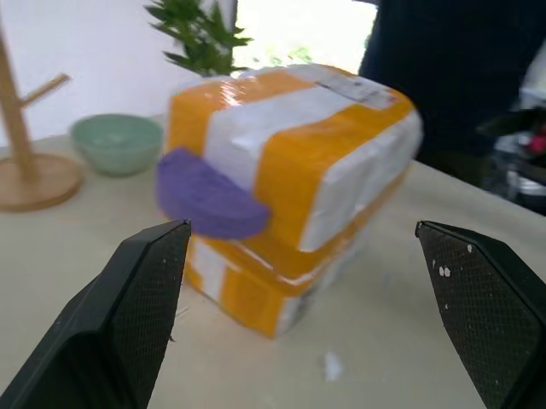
Let me know the depth of pixel x=54, y=161.
a: 21.4 centimeters
b: 103.5 centimeters
c: 9.7 centimeters
d: 47.0 centimeters
-> d: 47.0 centimeters
pixel x=475, y=287 or pixel x=292, y=312 nearer to camera
a: pixel x=292, y=312
b: pixel x=475, y=287
-> b: pixel x=475, y=287
Along the viewing direction, how far away is pixel x=144, y=331?
a: 13.1 centimeters
b: 7.0 centimeters
c: 24.5 centimeters
-> b: 7.0 centimeters
I'd like the distance from the camera to pixel x=139, y=289.
a: 11.6 centimeters
b: 3.9 centimeters
c: 6.8 centimeters
-> c: 6.8 centimeters
I'd like to know which is nearer the camera: pixel x=208, y=201 or pixel x=388, y=104.
a: pixel x=208, y=201
b: pixel x=388, y=104
-> a: pixel x=208, y=201
